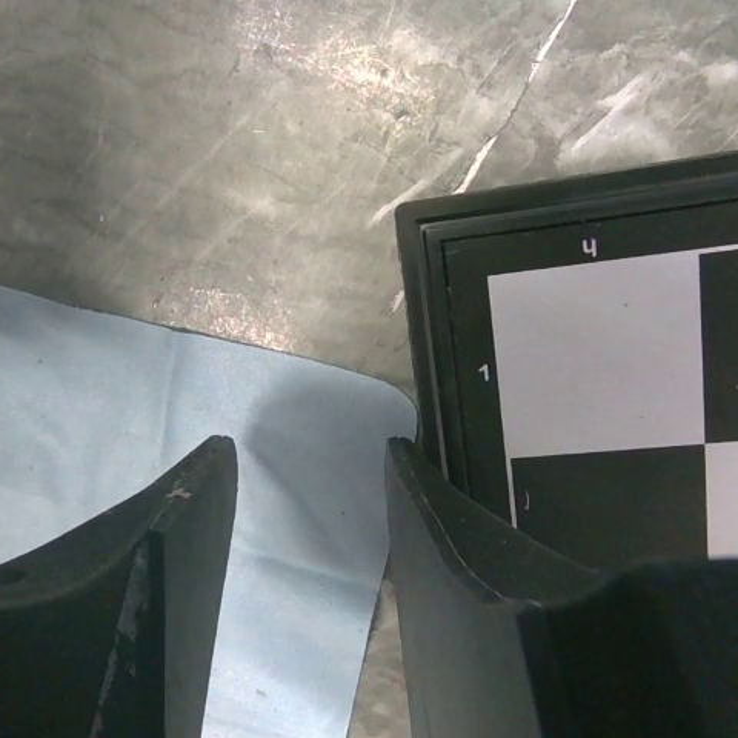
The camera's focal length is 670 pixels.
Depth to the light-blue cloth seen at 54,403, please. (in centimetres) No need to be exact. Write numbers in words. seventeen centimetres
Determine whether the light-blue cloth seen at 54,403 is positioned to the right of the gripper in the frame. no
